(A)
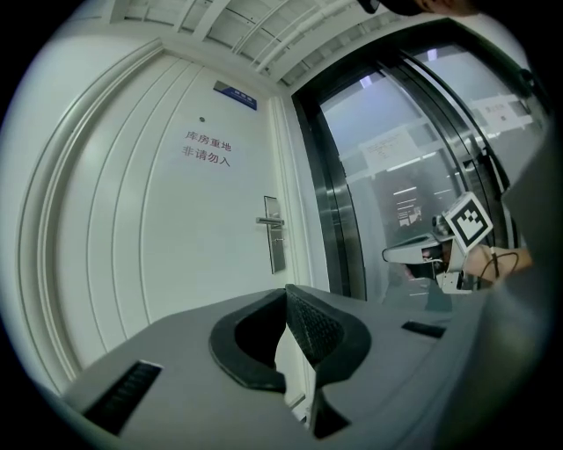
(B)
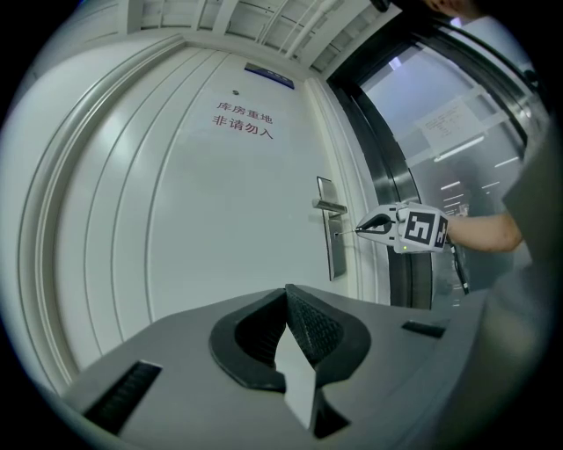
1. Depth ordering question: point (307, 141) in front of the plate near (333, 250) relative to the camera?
No.
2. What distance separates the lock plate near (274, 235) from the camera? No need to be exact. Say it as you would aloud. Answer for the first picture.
Five hundred sixty-one millimetres.
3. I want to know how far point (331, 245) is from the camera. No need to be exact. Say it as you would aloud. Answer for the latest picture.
Three hundred eighty-five millimetres.
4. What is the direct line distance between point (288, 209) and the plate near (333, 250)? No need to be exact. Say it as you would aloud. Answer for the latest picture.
One hundred eighty-eight millimetres.
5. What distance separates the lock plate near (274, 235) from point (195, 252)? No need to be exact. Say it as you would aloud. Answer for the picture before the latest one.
Three hundred twelve millimetres.
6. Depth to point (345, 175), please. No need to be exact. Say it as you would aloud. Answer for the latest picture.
Four hundred sixty-five millimetres.
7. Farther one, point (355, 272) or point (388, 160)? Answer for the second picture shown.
Point (388, 160).
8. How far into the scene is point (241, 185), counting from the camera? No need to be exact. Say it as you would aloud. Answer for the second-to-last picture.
Five hundred seven millimetres.
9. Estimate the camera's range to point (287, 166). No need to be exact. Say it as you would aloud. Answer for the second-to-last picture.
Six hundred eighty-five millimetres.
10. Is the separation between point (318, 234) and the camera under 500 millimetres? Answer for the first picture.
No.
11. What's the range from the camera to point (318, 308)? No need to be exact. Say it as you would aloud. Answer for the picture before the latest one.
Seventy millimetres.
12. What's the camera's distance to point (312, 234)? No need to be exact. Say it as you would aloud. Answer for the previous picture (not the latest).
Seven hundred twenty-four millimetres.
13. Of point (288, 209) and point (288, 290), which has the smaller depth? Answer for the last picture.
Point (288, 290).
